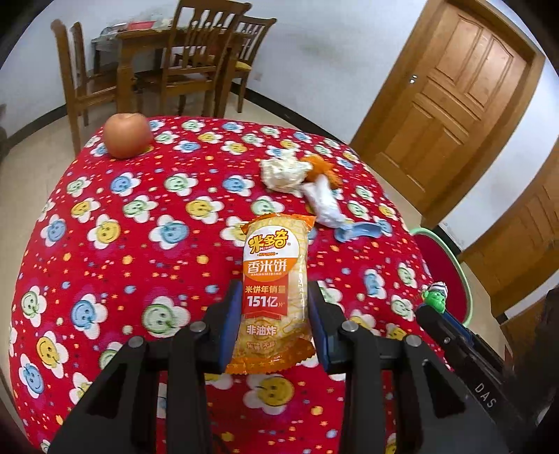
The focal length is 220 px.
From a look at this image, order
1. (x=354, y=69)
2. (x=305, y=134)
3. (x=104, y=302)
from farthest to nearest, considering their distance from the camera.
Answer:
(x=354, y=69)
(x=305, y=134)
(x=104, y=302)

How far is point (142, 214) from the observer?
0.626ft

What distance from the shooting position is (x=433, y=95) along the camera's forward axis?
3.534ft

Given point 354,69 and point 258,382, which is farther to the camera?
point 354,69

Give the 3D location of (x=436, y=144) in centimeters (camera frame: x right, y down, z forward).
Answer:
(127.9, -69.5, 126.7)

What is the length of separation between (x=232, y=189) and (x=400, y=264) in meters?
0.248

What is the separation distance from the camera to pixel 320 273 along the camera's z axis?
0.709ft

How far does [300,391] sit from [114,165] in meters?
0.333

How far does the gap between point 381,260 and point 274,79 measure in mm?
2025

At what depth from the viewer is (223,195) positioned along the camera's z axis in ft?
0.799

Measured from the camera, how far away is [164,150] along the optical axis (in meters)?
0.265

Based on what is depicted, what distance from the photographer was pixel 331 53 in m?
1.228

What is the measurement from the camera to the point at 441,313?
13.4 centimetres

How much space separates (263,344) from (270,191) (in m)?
0.204

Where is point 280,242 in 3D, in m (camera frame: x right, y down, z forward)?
(0.002, 0.006, 0.125)

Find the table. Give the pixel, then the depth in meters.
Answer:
(104,217), 0.173 meters

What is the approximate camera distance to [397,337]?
189 mm

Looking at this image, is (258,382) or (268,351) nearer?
(268,351)
